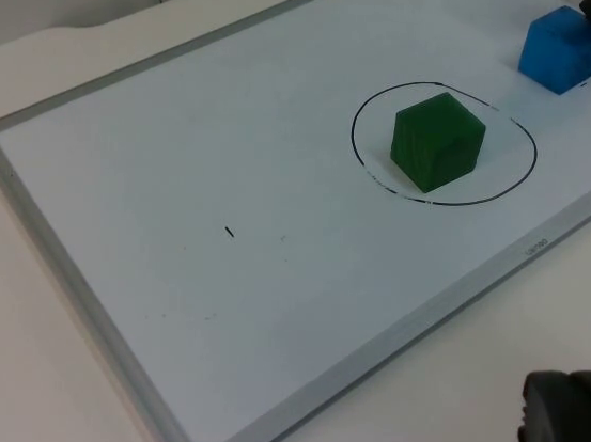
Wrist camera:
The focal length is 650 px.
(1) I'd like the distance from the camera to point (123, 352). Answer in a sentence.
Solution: It's 43.4 centimetres away.
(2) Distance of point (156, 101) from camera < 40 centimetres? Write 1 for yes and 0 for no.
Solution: 0
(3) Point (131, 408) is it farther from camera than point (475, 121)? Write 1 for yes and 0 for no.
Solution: 0
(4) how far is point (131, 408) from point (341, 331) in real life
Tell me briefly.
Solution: About 14.2 centimetres apart.
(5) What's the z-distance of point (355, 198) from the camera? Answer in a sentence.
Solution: It's roughly 51.8 centimetres from the lens.
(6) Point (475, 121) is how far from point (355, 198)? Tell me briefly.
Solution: Estimated: 10.7 centimetres.
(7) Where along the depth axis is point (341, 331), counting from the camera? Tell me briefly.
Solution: About 43.8 centimetres from the camera.
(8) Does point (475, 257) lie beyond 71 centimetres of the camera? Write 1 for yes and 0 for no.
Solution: 0
